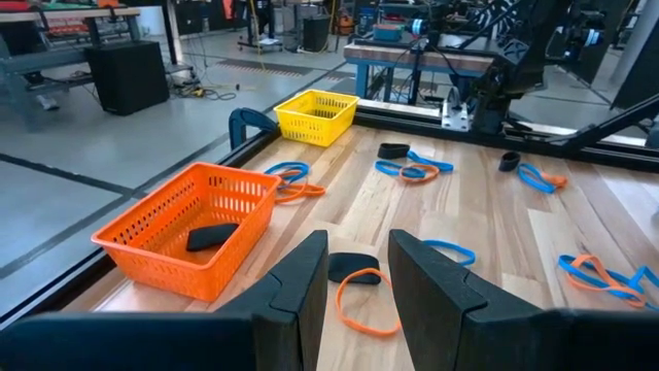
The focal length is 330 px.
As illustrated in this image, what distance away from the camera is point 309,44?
18.779 ft

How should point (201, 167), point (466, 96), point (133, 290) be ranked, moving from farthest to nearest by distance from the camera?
1. point (466, 96)
2. point (201, 167)
3. point (133, 290)

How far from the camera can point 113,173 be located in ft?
7.155

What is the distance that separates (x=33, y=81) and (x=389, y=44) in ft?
10.876

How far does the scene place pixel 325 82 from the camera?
4.172 m

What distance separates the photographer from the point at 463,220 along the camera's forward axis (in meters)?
0.418

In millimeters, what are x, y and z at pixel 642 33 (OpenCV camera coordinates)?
(2963, -1476, 3160)

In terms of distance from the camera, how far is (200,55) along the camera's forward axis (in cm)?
505.5

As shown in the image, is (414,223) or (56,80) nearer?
(414,223)

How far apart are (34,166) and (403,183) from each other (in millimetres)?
2718

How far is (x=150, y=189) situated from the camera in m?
2.041

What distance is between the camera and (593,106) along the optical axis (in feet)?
10.857

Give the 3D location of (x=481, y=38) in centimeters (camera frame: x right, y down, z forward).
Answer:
(76.1, -76.0, 168.3)

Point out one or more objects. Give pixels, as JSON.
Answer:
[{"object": "orange band", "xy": [362, 308]}]

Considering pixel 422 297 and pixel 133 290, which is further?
pixel 133 290

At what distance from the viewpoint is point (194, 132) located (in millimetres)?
2821

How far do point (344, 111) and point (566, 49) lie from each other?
138.2cm

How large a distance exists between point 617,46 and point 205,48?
5.560 meters
